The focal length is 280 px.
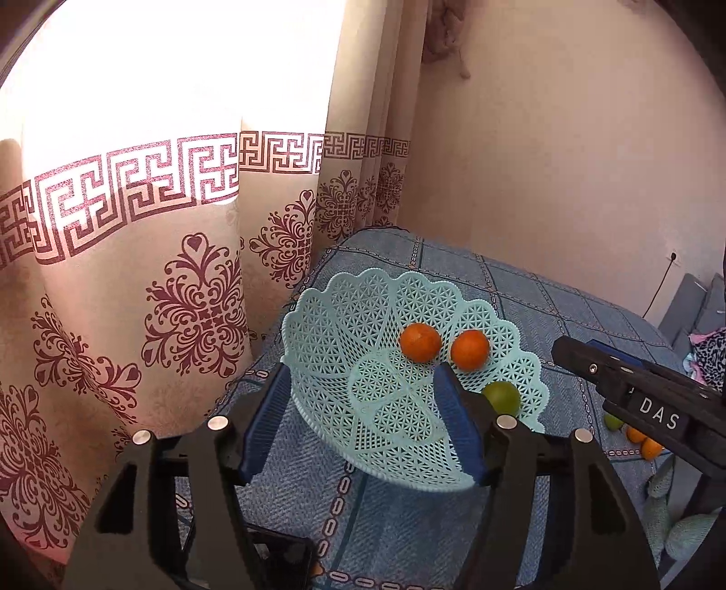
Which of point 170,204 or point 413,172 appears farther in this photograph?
point 413,172

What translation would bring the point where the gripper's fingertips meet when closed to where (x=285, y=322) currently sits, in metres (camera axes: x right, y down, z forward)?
(-0.052, -0.018, 0.058)

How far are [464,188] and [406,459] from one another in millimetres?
1059

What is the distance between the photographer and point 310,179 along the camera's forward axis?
0.301 m

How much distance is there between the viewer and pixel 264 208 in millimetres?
304

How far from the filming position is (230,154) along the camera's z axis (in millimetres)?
160

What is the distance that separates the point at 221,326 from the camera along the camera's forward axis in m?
0.218

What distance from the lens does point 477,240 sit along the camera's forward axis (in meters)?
1.083

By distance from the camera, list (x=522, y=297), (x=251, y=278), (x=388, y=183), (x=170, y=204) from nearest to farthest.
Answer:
(x=170, y=204), (x=251, y=278), (x=522, y=297), (x=388, y=183)

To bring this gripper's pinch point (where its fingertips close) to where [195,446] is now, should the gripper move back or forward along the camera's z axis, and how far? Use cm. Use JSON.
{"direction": "back", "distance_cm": 7.1}

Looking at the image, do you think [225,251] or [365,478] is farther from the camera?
[225,251]

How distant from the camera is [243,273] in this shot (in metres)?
0.350

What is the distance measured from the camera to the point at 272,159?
0.894ft

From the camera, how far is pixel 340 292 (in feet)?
0.831

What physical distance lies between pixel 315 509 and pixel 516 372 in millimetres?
196

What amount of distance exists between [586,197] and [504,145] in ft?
1.393

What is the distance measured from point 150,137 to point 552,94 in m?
1.251

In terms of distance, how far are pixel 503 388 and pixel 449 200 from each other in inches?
39.17

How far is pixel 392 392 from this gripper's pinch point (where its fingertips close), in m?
0.105

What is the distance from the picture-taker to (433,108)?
86.0 centimetres

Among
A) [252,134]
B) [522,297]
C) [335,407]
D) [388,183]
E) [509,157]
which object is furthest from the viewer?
[509,157]

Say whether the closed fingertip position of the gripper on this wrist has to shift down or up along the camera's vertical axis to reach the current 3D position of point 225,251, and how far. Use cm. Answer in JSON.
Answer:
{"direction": "up", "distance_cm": 7.0}

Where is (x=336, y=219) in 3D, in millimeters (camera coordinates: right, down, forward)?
(-44, -145, 505)

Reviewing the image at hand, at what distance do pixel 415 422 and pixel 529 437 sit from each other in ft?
0.488

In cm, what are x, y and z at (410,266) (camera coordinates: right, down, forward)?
(7.5, -4.7, 41.1)

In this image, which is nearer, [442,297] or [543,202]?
[442,297]

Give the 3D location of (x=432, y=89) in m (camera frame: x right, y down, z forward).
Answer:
(0.273, -0.788, 0.819)
